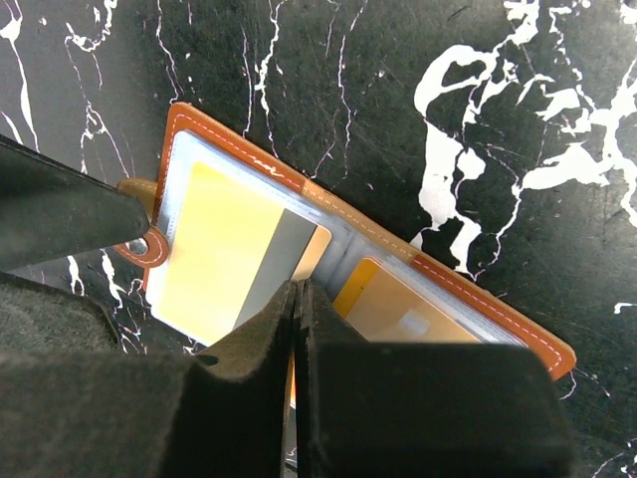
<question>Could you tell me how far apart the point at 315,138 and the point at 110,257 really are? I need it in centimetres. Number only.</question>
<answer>14.2</answer>
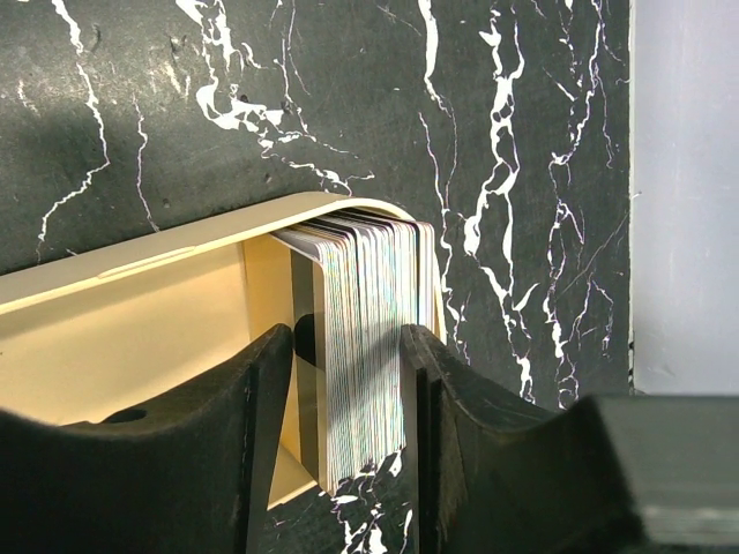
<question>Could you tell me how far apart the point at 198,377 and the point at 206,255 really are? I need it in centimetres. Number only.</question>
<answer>7.9</answer>
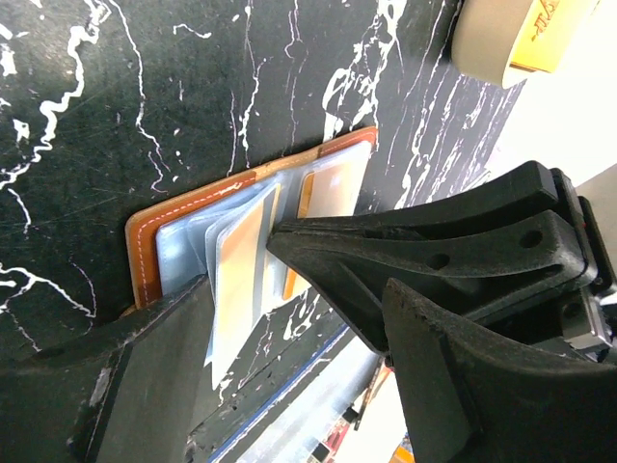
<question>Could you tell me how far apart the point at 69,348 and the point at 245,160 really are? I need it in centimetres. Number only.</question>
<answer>9.7</answer>
